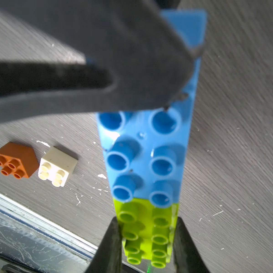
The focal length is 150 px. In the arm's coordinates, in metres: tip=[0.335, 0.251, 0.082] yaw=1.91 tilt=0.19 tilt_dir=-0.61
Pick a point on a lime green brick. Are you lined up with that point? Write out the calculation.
Lime green brick: pixel (147, 227)
Spot straight below the gripper: (163, 225)
Gap right in the picture ≈ -0.008 m
Gap up in the picture ≈ 0.011 m
Picture right, in the arm's axes = (cos(yaw), sin(yaw)) = (cos(1.91), sin(1.91)) = (-0.333, 0.943)
Picture up, in the arm's axes = (-sin(yaw), cos(yaw)) = (-0.943, -0.333)
Move = gap right × picture right + gap up × picture up = -0.008 × (-0.333, 0.943) + 0.011 × (-0.943, -0.333) = (-0.008, -0.011) m
New position = tip + move = (0.335, 0.251) + (-0.008, -0.011) = (0.327, 0.240) m
Length of the move = √((-0.008)² + (-0.011)²) = 0.014 m
Lined up (within 0.02 m)? 0.014 < 0.02, so yes
